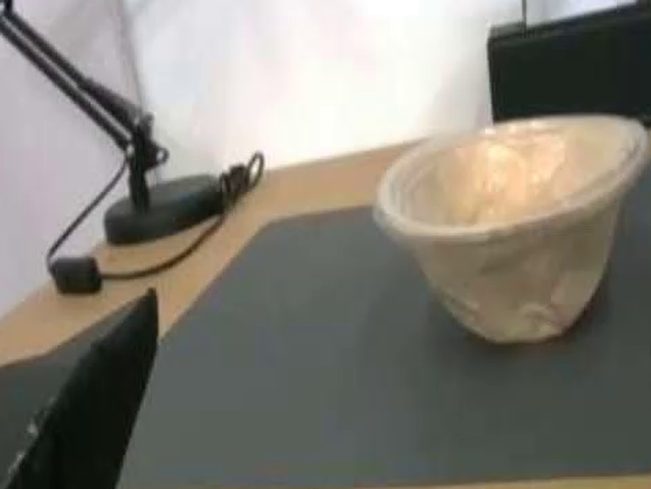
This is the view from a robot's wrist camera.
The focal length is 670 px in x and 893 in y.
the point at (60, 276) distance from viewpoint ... 0.67m.
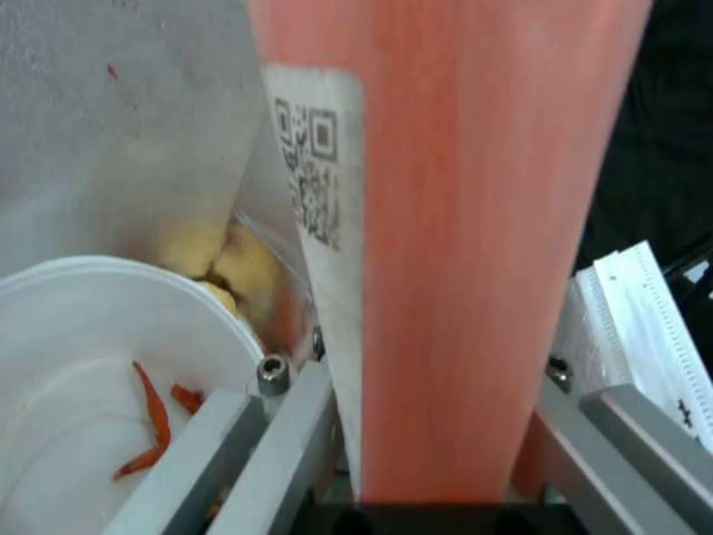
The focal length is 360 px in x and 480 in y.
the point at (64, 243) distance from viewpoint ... 0.27m.
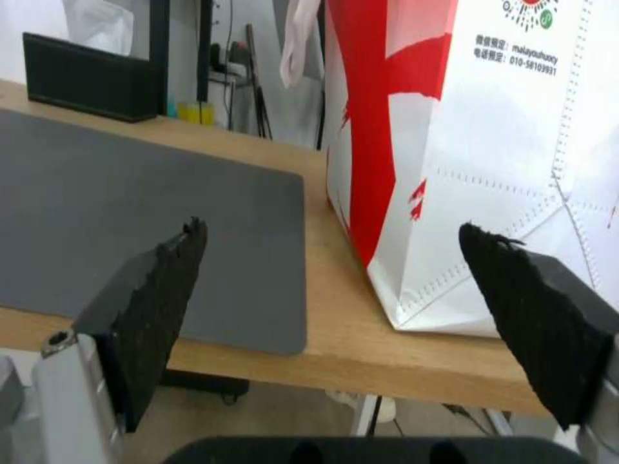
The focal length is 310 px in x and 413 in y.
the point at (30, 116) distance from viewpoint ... 0.49m.
